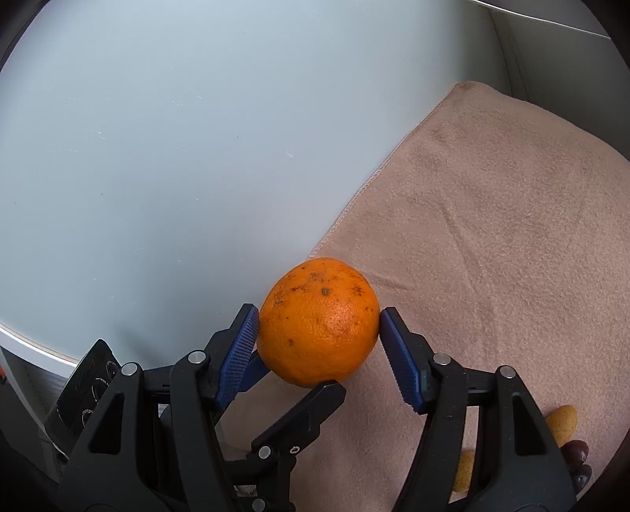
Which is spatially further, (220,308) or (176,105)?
(220,308)

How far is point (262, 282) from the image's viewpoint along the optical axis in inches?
7.92

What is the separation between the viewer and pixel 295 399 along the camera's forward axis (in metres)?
0.166

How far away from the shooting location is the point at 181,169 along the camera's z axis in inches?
4.75

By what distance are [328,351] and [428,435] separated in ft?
0.195

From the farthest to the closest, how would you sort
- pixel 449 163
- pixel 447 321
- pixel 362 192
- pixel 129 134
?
1. pixel 362 192
2. pixel 449 163
3. pixel 447 321
4. pixel 129 134

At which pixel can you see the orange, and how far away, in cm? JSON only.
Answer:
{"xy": [319, 321], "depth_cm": 10.0}

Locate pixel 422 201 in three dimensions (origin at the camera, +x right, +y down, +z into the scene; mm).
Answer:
(78, -34, 163)

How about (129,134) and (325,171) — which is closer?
(129,134)

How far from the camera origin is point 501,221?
0.120 m

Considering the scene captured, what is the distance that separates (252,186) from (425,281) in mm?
127

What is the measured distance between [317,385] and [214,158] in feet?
0.441

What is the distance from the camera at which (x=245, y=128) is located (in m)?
0.126

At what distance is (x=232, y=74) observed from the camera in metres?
0.103

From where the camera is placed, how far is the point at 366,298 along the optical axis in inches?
4.40

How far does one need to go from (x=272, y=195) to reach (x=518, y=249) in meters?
0.164

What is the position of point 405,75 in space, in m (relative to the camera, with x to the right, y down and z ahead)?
(0.071, -0.139, 0.148)

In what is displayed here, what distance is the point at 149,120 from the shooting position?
0.095 metres

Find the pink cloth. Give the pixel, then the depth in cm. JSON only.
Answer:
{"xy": [492, 236], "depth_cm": 12.2}
